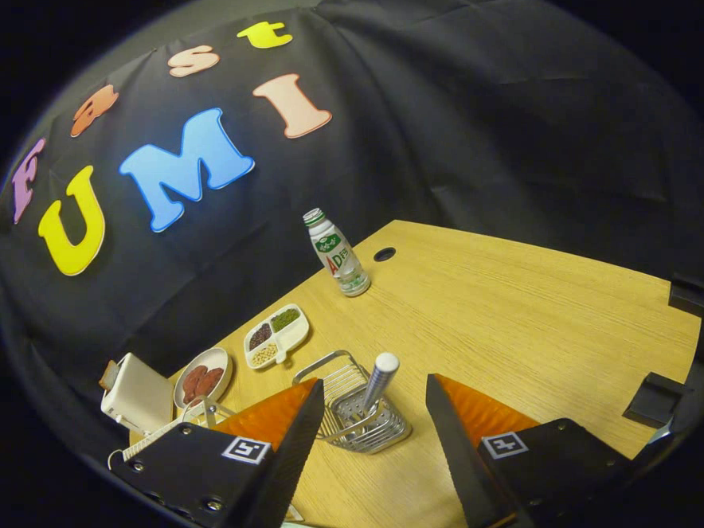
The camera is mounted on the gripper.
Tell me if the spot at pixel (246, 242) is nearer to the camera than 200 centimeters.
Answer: yes
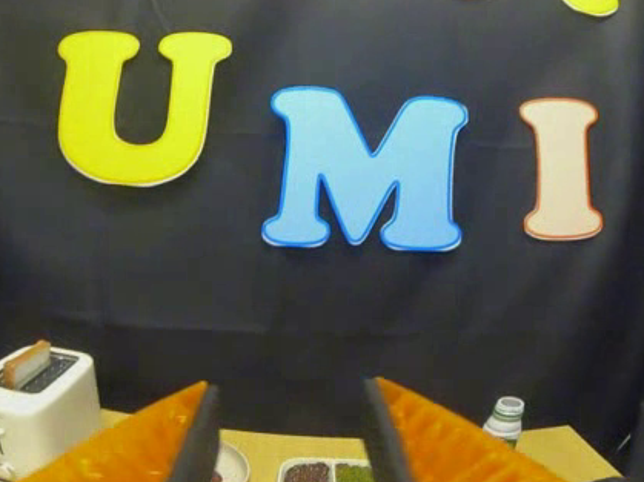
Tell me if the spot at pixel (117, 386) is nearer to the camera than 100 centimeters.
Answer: yes
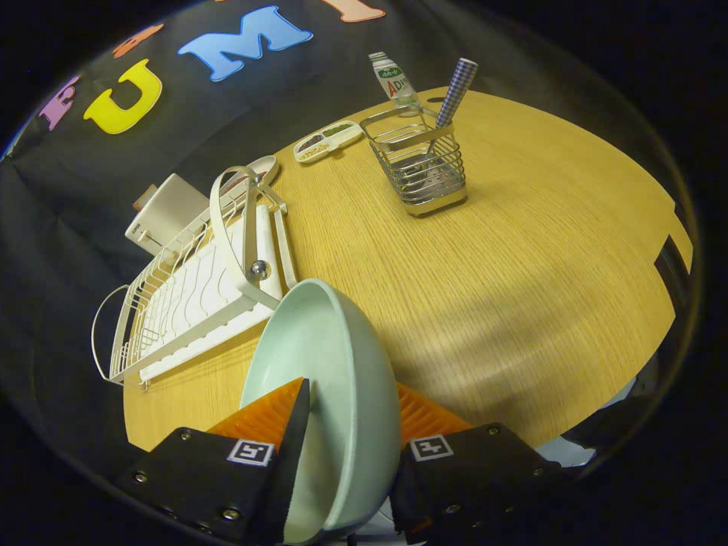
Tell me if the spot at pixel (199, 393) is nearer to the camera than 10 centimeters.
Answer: no
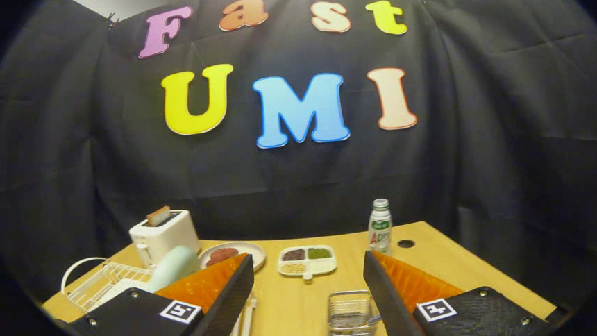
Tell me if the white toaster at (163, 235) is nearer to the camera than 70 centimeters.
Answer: yes
